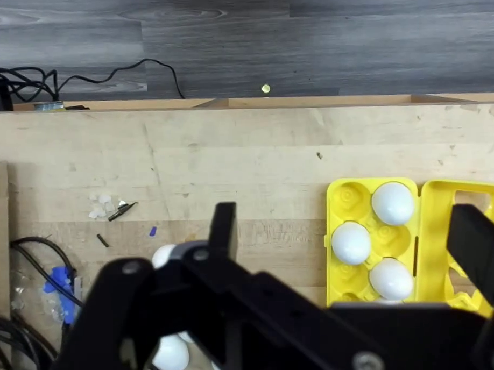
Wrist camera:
to get centred horizontally in the frame, the white egg seen at column 390, row 199 needs to go left.
To sit at the horizontal centre of the frame, the yellow tray seen at column 410, row 242 should move left.
